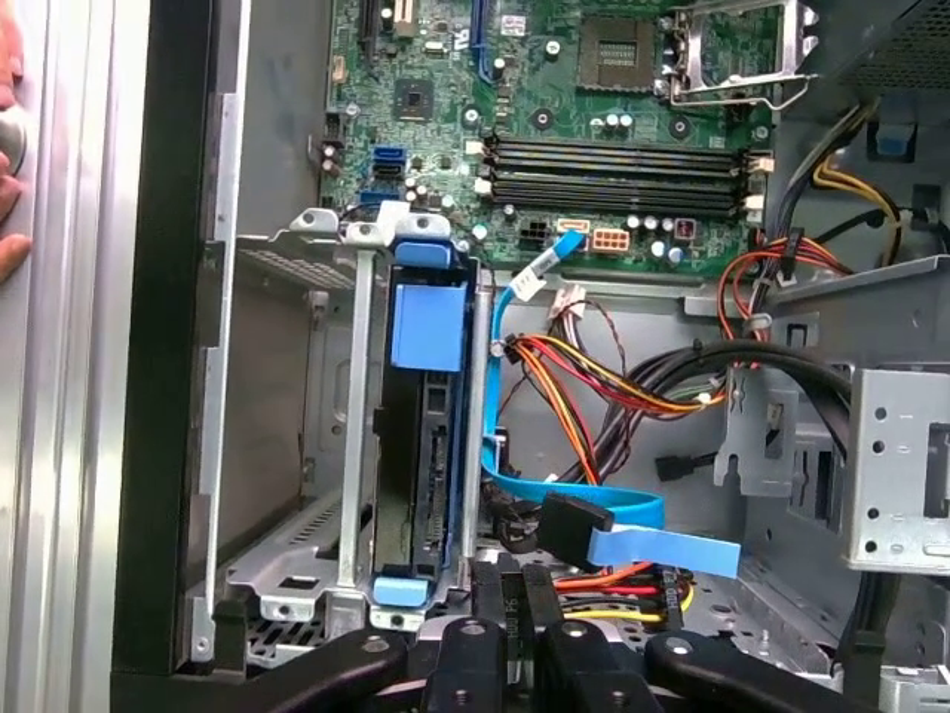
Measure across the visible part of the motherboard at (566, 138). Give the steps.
Real span: about 23.9 cm
Opposite edges: (325, 138), (771, 138)
Span in the image = 771 - 325 = 446 px
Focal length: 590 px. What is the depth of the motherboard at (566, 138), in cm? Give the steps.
Depth = focal length * real span / span in the image = 590 * 23.9 / 446 = 31.6 cm
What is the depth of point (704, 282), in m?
0.32
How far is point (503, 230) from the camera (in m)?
0.32
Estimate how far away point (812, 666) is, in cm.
19.4
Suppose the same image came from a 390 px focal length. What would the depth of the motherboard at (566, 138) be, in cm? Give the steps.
Depth = focal length * real span / span in the image = 390 * 23.9 / 446 = 20.9 cm
